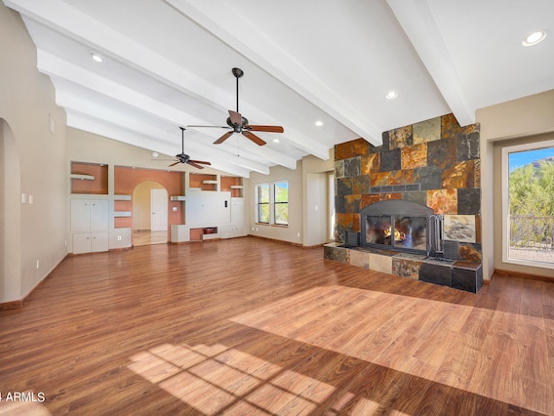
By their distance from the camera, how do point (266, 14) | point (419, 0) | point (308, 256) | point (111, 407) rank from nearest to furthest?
1. point (111, 407)
2. point (419, 0)
3. point (266, 14)
4. point (308, 256)

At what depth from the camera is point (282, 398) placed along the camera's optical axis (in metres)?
1.51

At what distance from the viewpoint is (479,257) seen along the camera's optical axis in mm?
3555

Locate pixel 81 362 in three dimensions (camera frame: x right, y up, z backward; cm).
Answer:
(-153, -122, -193)

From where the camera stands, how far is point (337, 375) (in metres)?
1.70

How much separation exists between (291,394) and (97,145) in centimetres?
783

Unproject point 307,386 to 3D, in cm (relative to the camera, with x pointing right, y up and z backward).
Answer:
(22, -122, -160)

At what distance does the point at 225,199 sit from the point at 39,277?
5.71m

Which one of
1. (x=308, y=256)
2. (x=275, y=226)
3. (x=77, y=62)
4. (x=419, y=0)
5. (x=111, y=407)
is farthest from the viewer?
(x=275, y=226)

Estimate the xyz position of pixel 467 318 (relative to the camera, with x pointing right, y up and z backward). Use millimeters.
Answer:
(2080, -1203, -2472)

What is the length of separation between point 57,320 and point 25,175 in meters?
2.05

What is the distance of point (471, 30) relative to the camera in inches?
91.2

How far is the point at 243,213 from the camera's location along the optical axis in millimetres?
9537

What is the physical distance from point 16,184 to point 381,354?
4440mm

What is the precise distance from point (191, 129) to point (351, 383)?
566cm

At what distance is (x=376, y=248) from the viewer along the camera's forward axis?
16.1 ft

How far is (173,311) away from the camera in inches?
112

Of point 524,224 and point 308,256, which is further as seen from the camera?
point 308,256

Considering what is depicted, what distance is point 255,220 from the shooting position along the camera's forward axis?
9.41 m

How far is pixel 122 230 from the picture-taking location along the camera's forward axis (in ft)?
23.3

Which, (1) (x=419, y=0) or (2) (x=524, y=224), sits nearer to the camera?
(1) (x=419, y=0)

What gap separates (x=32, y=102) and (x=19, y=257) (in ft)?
7.24

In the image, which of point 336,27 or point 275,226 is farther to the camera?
point 275,226
